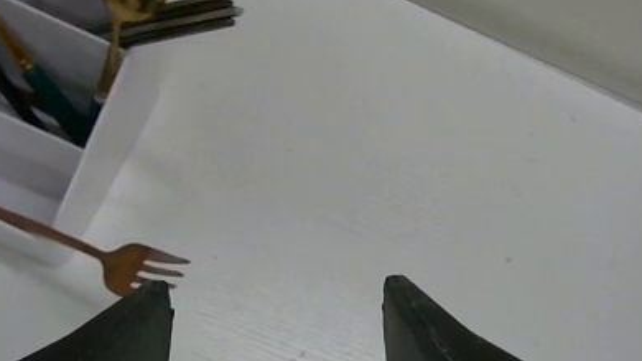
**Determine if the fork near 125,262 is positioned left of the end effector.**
Yes.

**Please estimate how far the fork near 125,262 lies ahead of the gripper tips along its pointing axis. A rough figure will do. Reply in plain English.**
Along the tool axis, the fork near 125,262 sits beyond the tool tip by 9 centimetres.

